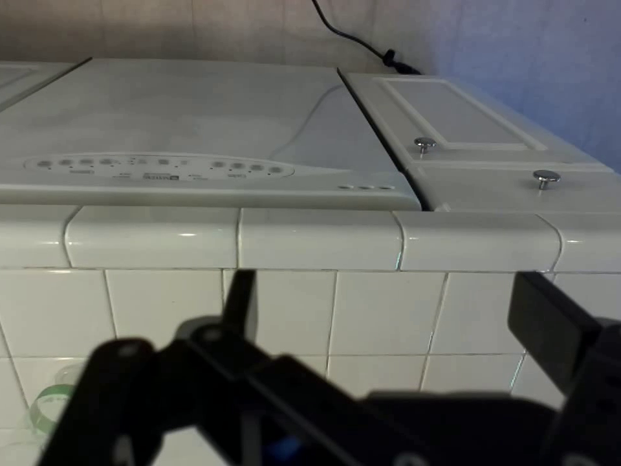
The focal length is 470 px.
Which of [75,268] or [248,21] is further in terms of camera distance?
[248,21]

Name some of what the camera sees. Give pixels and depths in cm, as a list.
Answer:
- tiled countertop [47, 310]: 46.1 cm

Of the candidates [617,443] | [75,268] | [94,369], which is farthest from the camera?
[75,268]

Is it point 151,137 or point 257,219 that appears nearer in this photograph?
point 257,219

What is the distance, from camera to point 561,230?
475 mm

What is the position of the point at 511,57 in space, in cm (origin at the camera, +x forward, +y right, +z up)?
(122.7, 51.2, 44.9)

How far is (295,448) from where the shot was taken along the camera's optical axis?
3.31 inches

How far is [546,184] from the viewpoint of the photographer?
1.877ft

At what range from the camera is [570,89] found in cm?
127.5

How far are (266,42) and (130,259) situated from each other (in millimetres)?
867

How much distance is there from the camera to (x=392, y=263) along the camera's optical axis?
1.529 feet

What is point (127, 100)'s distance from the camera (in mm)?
794

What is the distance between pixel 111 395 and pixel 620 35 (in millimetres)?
1493

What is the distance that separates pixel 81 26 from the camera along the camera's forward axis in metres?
1.095

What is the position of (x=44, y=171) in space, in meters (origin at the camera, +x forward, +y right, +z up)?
(0.514, -0.293, 0.067)

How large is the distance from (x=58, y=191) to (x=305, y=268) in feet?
0.867

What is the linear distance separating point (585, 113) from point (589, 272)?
1004mm

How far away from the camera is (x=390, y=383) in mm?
549
